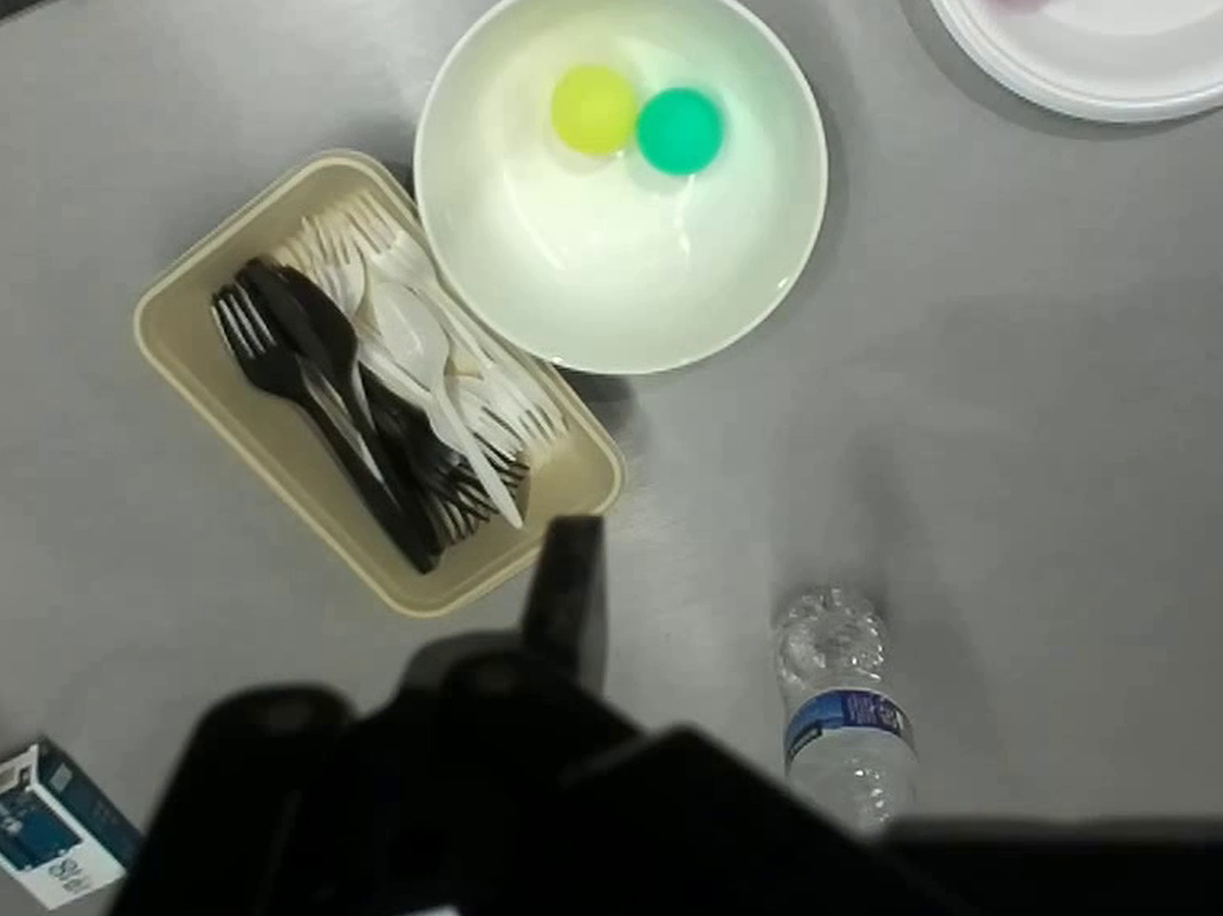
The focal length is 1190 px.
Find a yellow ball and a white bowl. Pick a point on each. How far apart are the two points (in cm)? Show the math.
Yellow ball: pixel (595, 96), depth ≈ 53.0 cm
White bowl: pixel (616, 263), depth ≈ 57.9 cm
Offset in the image plane ≈ 6.9 cm
Depth offset = 57.9 − 53.0 = 4.9 cm
Straight-line distance = √(offset in the image plane² + depth offset²) = √(6.9² + 4.9²) = 8.5 cm
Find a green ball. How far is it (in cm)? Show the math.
Position in the image: (681, 117)
Edge pixels: (642, 112), (719, 151)
Apparent span = √((719 − 642)² + (151 − 112)²) = 86 px
True span ≈ 3.8 cm
Depth = focal length × true span / apparent span = 1190 × 3.8 / 86 = 52.6 cm
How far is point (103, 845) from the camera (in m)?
0.72
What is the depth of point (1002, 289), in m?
0.61
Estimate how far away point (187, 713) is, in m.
0.71
